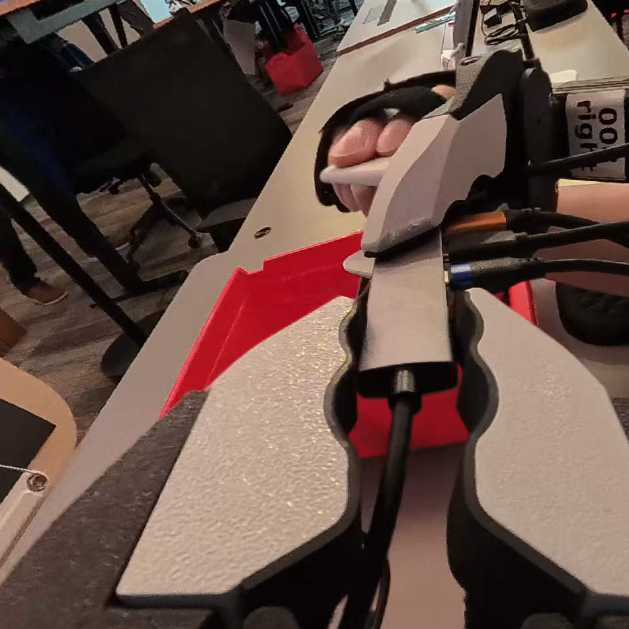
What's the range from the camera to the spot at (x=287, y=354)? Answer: ~10.6cm.
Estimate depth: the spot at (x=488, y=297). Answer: ~11.8cm.
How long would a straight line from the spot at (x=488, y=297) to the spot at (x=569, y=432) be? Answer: ~4.5cm.
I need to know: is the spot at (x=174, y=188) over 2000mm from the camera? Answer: Yes.
